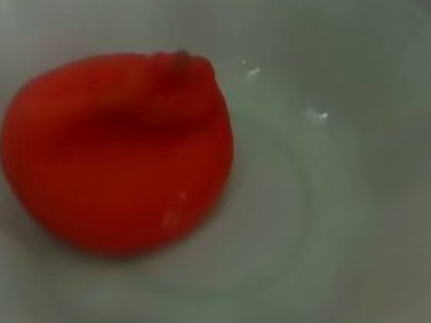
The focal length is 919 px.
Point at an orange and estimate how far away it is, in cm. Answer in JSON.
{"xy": [118, 149], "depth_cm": 33.6}
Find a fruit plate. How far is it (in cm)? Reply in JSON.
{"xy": [404, 200], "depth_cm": 37.3}
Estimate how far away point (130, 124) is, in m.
0.334
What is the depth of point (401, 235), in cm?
36.3
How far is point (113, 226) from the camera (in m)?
0.335
